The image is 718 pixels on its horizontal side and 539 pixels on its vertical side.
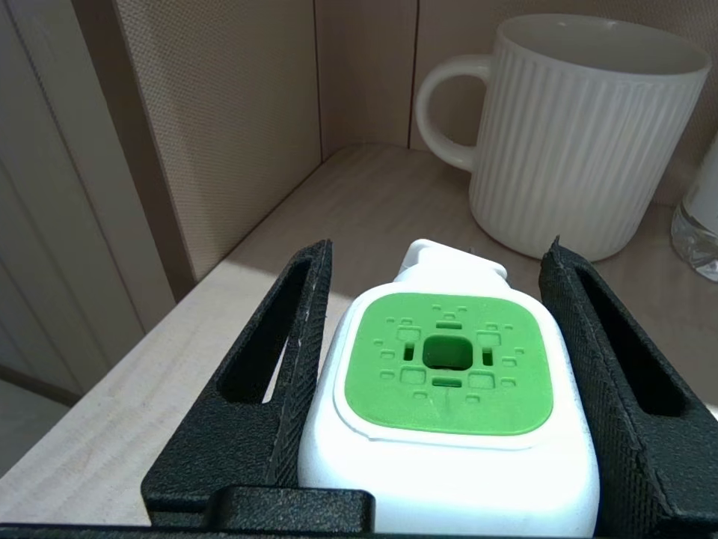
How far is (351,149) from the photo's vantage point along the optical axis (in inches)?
13.06

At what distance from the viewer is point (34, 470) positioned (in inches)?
6.24

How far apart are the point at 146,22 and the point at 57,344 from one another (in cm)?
90.5

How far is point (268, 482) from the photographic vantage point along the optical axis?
0.065 m

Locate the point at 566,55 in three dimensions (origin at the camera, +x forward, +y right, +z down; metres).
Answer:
(0.238, 0.105, -0.108)

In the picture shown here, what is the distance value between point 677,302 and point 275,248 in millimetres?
197

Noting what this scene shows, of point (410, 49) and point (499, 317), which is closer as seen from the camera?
point (499, 317)

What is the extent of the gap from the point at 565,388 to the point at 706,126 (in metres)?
0.249

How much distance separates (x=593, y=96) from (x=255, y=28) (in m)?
0.150

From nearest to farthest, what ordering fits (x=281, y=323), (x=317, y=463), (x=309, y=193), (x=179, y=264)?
1. (x=317, y=463)
2. (x=281, y=323)
3. (x=179, y=264)
4. (x=309, y=193)

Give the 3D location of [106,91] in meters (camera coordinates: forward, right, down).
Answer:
(0.176, -0.088, -0.062)

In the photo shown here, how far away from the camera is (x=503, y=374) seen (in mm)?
77

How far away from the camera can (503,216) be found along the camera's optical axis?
9.54 inches

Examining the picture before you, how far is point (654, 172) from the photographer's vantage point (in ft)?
0.686

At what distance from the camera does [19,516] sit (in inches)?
5.85

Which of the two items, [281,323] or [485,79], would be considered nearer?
[281,323]

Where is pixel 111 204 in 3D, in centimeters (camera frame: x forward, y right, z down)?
(59.5, -29.2, -7.6)

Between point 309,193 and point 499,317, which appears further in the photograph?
point 309,193

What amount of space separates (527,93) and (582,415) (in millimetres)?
165

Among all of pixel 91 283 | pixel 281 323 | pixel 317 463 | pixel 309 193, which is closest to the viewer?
pixel 317 463

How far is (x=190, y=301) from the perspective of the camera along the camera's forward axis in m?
0.218

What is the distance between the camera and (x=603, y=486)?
0.071 meters

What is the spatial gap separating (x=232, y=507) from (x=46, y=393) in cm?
123.7
